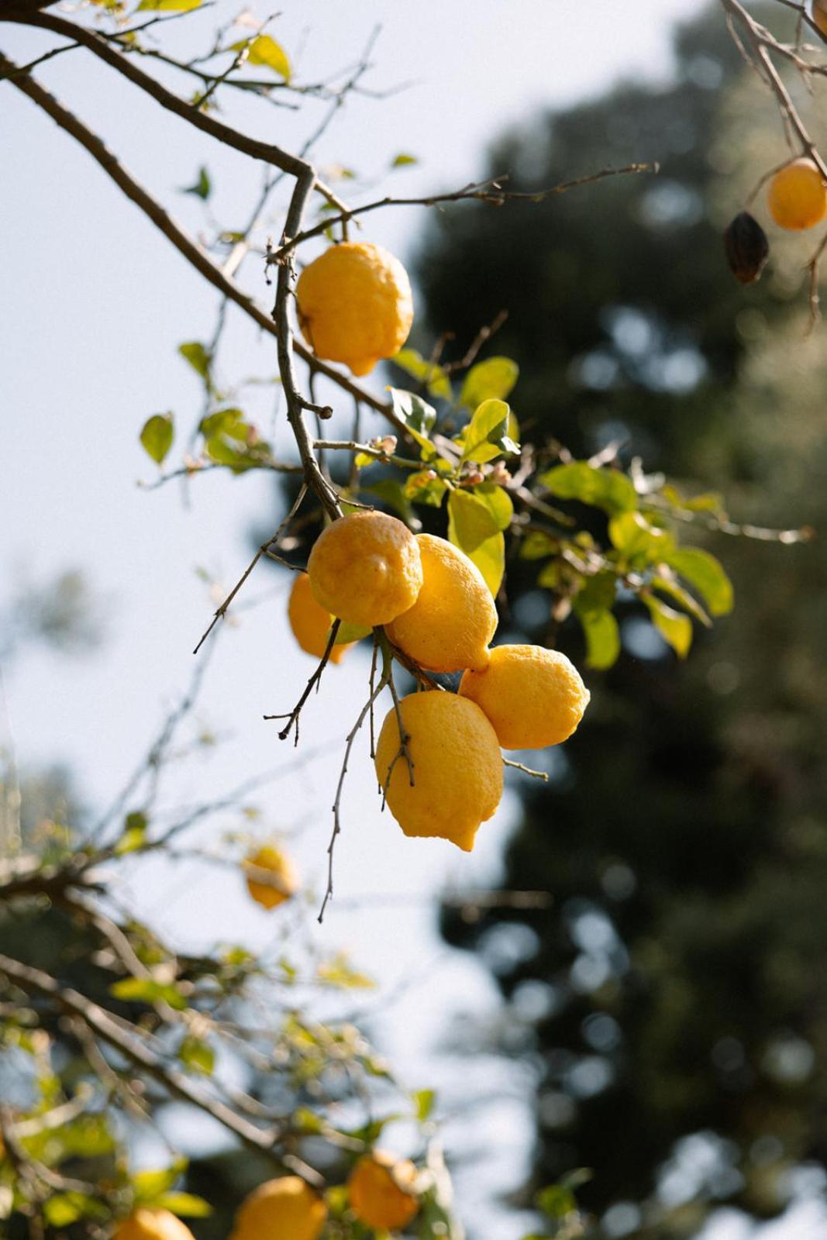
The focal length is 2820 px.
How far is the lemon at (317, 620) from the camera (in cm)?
168.9
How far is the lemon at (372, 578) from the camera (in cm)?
137.6
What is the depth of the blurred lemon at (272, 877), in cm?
276.0
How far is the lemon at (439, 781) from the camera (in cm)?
142.1
